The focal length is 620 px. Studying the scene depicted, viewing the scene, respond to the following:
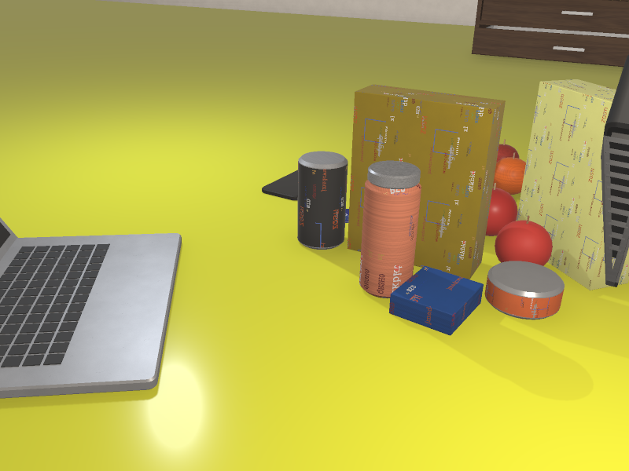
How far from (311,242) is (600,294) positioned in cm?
36.7

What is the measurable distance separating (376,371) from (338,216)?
0.28m

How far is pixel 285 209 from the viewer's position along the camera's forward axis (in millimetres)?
980

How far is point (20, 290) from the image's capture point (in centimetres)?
71.1

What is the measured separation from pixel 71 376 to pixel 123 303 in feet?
0.43

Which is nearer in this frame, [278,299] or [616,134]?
[616,134]

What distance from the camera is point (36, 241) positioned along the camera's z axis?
2.729 ft

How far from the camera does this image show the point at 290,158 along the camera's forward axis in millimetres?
1222

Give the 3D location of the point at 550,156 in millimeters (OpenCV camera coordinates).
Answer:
(303, -101, 801)

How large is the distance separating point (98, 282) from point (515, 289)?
0.48 metres

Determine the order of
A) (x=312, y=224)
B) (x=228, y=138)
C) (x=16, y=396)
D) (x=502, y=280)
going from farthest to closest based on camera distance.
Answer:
(x=228, y=138) > (x=312, y=224) > (x=502, y=280) > (x=16, y=396)

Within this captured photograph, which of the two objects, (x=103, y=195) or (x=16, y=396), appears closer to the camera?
(x=16, y=396)

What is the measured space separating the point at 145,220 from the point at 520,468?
2.080 feet

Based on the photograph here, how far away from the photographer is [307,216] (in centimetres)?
83.5

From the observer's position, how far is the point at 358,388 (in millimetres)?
586

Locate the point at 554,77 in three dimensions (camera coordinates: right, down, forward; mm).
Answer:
(799, -527, 2078)

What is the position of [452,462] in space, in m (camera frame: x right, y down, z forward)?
(0.111, 0.183, 0.503)

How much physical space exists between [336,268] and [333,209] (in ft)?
0.26

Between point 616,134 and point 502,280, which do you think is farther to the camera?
point 502,280

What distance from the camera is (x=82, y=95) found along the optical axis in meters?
1.69

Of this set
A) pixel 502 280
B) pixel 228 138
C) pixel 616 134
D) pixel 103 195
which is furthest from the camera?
pixel 228 138

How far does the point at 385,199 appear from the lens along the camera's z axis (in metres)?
0.68

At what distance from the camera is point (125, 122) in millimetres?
1438
